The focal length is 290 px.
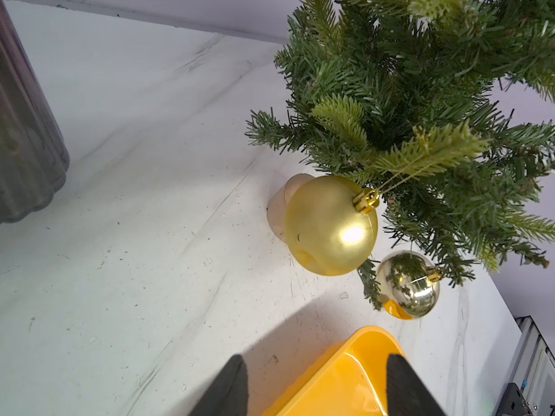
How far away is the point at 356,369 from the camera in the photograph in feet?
1.177

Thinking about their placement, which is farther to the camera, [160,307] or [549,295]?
[549,295]

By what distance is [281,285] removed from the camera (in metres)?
0.363

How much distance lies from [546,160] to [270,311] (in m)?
0.290

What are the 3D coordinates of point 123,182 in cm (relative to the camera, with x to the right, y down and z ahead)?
(-15.3, -2.5, 33.0)

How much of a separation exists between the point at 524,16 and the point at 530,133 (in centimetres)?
9.7

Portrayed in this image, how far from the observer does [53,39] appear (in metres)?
0.358

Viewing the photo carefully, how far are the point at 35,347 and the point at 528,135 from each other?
41.5 cm

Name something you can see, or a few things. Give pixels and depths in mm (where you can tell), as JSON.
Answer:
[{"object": "mirrored ornament", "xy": [408, 283]}, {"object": "matte gold ornament", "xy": [331, 226], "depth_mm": 156}]

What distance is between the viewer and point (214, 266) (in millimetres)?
336

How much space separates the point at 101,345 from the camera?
26.9 cm

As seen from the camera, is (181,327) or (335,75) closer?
(335,75)

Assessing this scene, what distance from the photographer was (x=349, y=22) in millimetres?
228

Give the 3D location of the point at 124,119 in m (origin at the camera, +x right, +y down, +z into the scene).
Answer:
(-0.165, -0.092, 0.358)

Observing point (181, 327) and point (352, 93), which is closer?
point (352, 93)

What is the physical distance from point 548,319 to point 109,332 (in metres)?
0.842

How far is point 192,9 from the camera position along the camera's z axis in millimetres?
476

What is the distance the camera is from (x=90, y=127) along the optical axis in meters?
0.337
